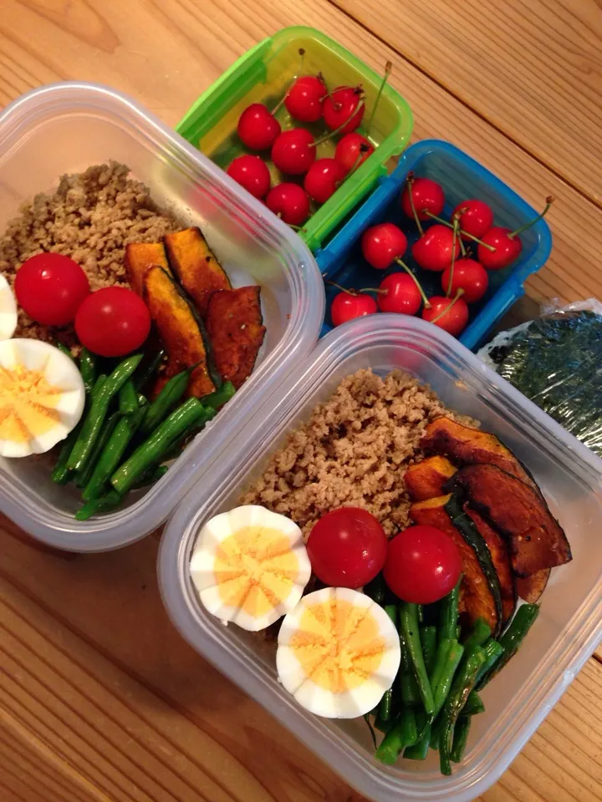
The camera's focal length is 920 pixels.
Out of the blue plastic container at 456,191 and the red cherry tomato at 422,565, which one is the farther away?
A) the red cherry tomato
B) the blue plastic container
B

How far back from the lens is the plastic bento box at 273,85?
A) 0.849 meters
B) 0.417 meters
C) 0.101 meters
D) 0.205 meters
B

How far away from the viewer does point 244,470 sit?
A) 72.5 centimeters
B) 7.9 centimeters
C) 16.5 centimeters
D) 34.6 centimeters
D

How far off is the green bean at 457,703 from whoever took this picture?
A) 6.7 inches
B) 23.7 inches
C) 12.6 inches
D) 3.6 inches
C

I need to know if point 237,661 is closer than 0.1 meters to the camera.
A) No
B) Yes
A

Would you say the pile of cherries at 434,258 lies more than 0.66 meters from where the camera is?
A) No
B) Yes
A

